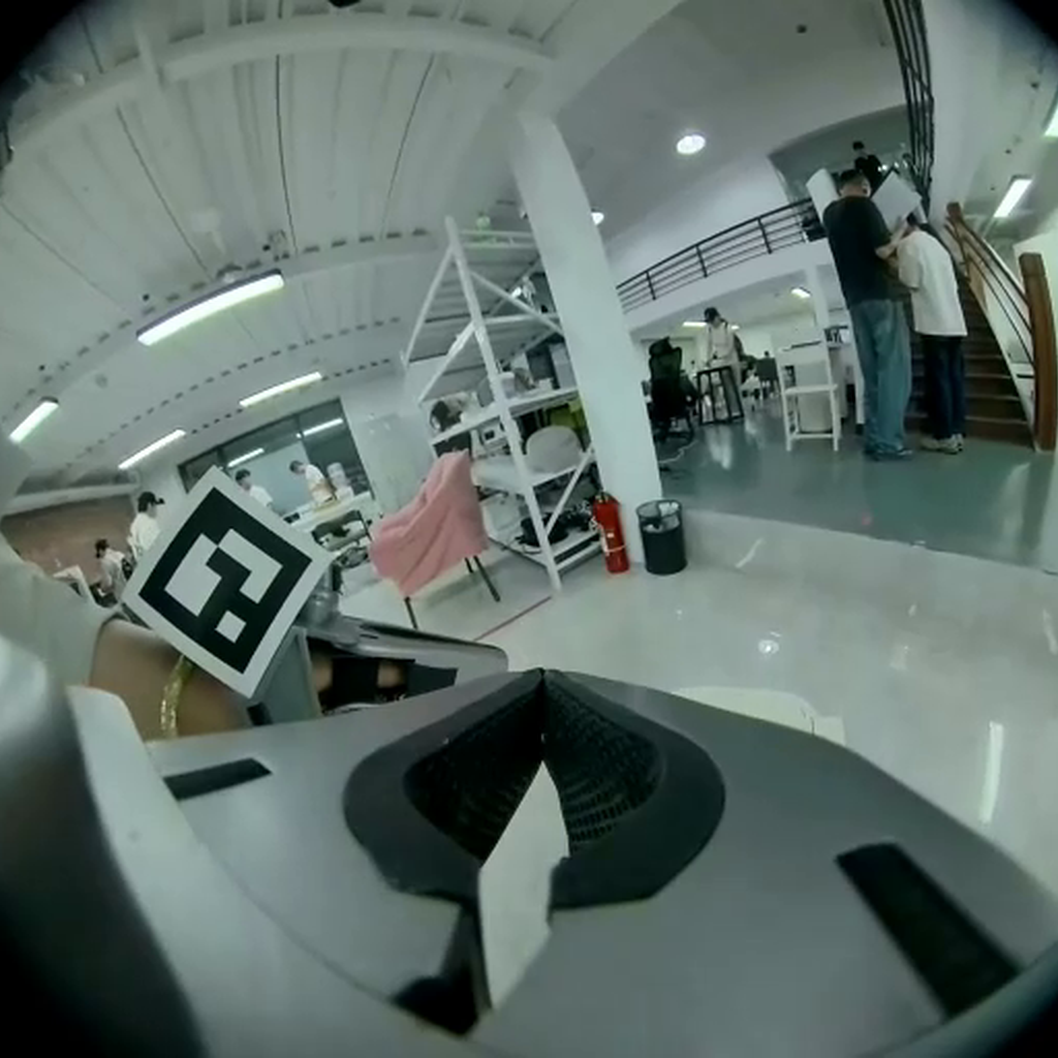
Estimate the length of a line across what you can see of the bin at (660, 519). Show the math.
Physical size ≈ 37.5 cm
Edges: (659, 500), (663, 573)
Size in the image = sqrt((663 - 659)^2 + (573 - 500)^2) = 73 px
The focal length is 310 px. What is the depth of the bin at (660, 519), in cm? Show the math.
Depth = focal length * physical size / size in the image = 310 * 37.5 / 73 = 159.2 cm
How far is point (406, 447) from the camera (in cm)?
519.0
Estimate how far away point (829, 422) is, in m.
1.953
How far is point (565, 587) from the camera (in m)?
1.689
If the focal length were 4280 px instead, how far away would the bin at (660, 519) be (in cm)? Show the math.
Depth = focal length * physical size / size in the image = 4280 * 37.5 / 73 = 2198.6 cm
